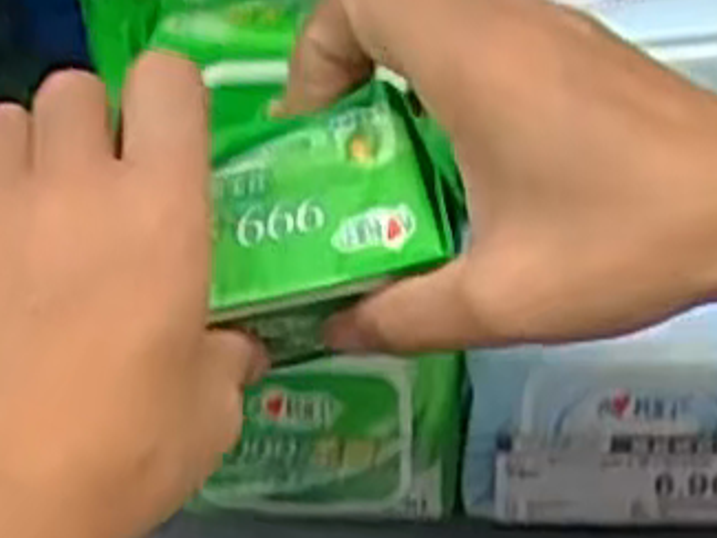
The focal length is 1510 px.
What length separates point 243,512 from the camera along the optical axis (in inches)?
21.56

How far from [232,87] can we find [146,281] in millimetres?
209

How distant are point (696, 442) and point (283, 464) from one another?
140 mm

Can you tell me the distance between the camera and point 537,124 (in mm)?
373

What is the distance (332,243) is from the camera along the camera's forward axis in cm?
39.6

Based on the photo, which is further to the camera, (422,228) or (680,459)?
(680,459)

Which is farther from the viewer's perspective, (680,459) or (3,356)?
(680,459)

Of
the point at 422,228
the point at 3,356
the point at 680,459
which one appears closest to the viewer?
the point at 3,356

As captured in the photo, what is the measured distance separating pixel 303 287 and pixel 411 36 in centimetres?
6.9

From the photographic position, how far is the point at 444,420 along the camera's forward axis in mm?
521

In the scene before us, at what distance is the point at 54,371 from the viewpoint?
0.327m

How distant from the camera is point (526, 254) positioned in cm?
37.9

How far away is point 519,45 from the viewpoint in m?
0.376

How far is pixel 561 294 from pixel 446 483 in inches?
7.06

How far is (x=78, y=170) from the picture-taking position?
14.02 inches

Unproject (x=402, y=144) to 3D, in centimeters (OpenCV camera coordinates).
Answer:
(1.1, -3.2, 40.3)

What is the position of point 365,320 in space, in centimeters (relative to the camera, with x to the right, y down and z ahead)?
(0.2, 1.4, 40.4)

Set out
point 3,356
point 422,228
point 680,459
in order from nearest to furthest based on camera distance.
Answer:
point 3,356 → point 422,228 → point 680,459

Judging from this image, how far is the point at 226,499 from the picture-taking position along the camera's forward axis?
1.787ft

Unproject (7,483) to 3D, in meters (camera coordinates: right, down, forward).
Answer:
(-0.073, 0.044, 0.305)

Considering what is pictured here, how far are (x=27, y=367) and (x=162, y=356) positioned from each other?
3.3 centimetres

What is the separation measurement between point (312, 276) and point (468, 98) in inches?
2.40
